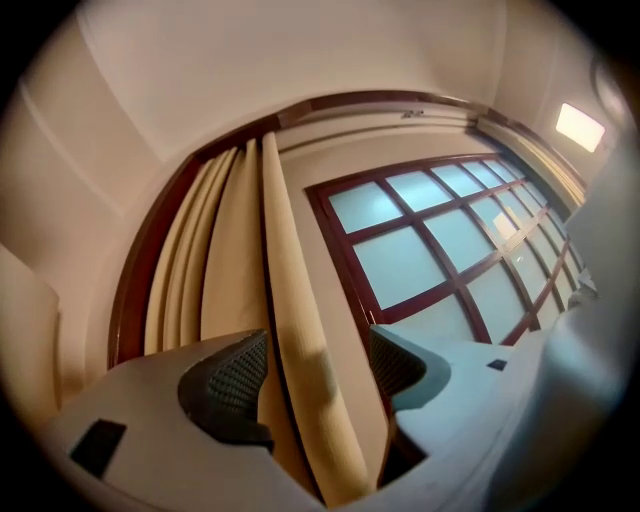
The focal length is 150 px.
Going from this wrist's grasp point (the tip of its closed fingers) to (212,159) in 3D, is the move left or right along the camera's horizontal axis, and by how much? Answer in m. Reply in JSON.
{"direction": "left", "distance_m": 0.418}

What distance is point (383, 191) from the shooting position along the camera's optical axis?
22.84 inches

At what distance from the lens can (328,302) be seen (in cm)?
39.5

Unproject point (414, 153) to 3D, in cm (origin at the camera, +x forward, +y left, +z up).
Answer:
(67.8, -54.7, 57.1)

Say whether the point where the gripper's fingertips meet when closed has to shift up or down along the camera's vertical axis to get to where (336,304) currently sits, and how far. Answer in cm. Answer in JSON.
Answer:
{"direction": "down", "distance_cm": 8.2}

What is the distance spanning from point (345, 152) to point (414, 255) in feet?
2.253

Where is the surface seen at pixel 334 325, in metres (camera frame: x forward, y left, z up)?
(0.363, -0.042, -0.183)

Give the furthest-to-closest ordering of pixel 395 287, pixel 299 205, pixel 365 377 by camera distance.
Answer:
pixel 299 205
pixel 395 287
pixel 365 377

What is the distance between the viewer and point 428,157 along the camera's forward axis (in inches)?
25.51

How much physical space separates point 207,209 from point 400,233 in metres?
0.563

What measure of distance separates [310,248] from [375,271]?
21.4 centimetres

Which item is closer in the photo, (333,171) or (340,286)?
(340,286)

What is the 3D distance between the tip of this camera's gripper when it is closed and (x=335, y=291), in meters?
0.304

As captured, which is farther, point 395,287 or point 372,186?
point 372,186

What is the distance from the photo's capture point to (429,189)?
0.552 meters

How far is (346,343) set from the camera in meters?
0.337

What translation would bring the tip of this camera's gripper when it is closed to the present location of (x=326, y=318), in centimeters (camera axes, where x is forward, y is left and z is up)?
(26.4, -1.4, -11.4)

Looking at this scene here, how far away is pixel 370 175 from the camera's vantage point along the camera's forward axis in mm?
634

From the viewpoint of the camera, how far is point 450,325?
1.030 feet

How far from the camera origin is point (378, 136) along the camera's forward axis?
80.3cm

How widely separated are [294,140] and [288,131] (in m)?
0.062

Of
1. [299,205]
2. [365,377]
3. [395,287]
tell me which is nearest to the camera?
[365,377]

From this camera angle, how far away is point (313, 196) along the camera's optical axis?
616 mm

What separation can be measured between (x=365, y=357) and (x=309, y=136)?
1.031 meters

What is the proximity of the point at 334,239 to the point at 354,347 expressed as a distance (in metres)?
0.325

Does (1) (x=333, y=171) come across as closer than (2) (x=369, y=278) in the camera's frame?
No

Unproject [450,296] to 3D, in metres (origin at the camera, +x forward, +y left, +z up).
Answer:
(0.349, -0.386, -0.124)
